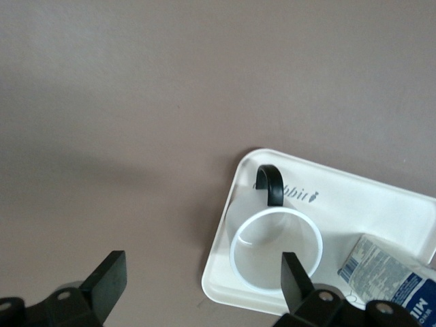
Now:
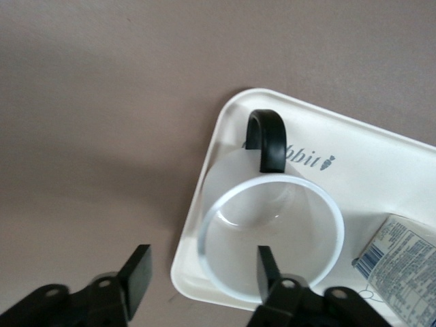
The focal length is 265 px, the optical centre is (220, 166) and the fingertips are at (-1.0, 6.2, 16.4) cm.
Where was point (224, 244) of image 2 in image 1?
[243, 257]
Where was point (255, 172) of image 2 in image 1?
[264, 205]
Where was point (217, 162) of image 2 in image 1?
[236, 198]
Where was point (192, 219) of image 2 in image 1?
[217, 240]
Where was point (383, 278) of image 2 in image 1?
[358, 280]
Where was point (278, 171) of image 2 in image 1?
[279, 205]
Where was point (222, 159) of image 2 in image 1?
[240, 196]
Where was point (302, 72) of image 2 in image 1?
[292, 136]
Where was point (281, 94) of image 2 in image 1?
[279, 152]
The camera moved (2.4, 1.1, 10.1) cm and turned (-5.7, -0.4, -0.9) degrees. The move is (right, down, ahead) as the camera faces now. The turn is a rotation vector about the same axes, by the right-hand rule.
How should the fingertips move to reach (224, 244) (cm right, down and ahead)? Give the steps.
Same point in image 1: (243, 257)
Lens distortion: small
With the camera's turn undone = (243, 257) rotated by (5.7, 0.4, 0.9) degrees = (243, 229)
Shift in x = 243 - 224 = 19 px
Pixels from centre = 243 - 220 = 23 px
Depth = (focal length · move right - pixels from centre · move ahead) / shift = (265 · 2.4 - 23 · 10.1) / 19 = (636 - 232.3) / 19 = 403.7 / 19 = 21.2 cm
Right of the camera = (x - centre x) · depth / focal length = (224 - 220) · 21.2 / 265 = 0.3 cm
Down from the camera = (y - centre y) · depth / focal length = (244 - 166) · 21.2 / 265 = 6.2 cm
From the fingertips = (right, down, depth) - fingertips = (0.3, 6.2, 21.2) - (-1.0, 6.2, 16.4) = (1.3, 0.0, 4.8) cm
Would the fingertips close on that exact spot? no
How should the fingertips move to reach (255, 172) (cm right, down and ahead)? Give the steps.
Same point in image 1: (264, 205)
Lens distortion: small, but the shift is too small to rely on once the turn is undone
Depth ≈ 16.4 cm
Right of the camera = (x - centre x) · depth / focal length = (255 - 220) · 16.4 / 265 = 2.2 cm
Down from the camera = (y - centre y) · depth / focal length = (172 - 166) · 16.4 / 265 = 0.4 cm
From the fingertips = (right, down, depth) - fingertips = (2.2, 0.4, 16.4) - (-1.0, 6.2, 16.4) = (3.2, -5.8, 0.0) cm
Would the fingertips close on that exact spot? no
